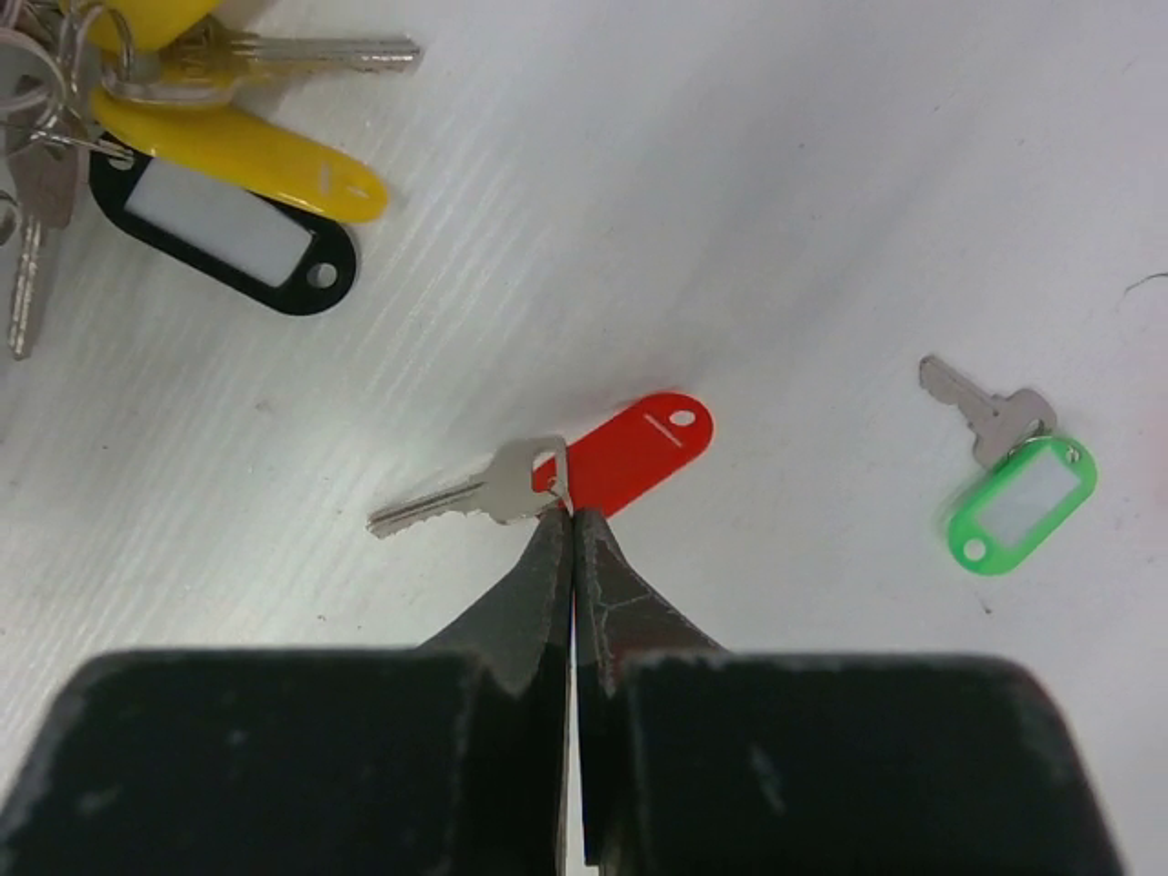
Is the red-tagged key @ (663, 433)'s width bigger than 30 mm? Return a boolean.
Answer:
False
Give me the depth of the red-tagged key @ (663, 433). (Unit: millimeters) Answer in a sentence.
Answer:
From where the picture was taken, the red-tagged key @ (663, 433) is about 176 mm away.
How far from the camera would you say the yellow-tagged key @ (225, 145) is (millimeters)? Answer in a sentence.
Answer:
The camera is separated from the yellow-tagged key @ (225, 145) by 125 mm.
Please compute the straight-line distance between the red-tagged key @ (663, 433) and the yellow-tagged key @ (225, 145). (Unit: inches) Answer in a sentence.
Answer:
In the real scene, the red-tagged key @ (663, 433) and the yellow-tagged key @ (225, 145) are separated by 4.3 in, point to point.
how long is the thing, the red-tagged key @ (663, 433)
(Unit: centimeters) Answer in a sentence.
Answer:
The longest side of the red-tagged key @ (663, 433) is approximately 4.0 cm.
